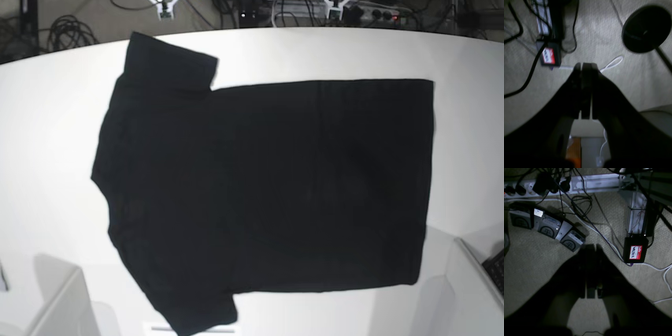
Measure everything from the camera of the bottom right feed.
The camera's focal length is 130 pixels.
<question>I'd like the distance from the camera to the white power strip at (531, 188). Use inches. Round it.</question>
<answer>Looking through the camera, the white power strip at (531, 188) is about 17 in away.</answer>
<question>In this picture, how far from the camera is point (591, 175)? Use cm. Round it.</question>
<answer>The distance from the camera to point (591, 175) is 44 cm.</answer>
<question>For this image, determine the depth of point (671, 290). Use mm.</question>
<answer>Point (671, 290) sits 852 mm from the camera.</answer>
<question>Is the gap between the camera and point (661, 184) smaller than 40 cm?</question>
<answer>Yes.</answer>
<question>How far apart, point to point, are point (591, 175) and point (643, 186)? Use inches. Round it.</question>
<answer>The straight-line distance between point (591, 175) and point (643, 186) is 7 in.</answer>
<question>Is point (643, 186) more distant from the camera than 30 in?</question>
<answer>No.</answer>
